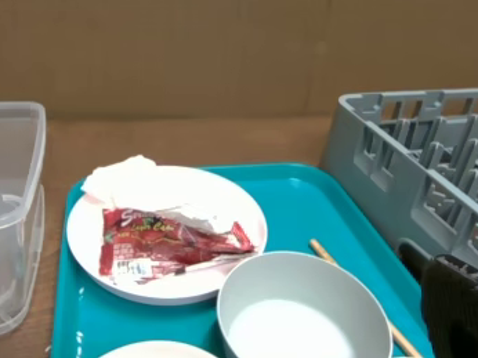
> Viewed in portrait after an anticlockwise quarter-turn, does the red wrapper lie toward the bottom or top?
bottom
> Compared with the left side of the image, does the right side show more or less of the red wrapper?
less
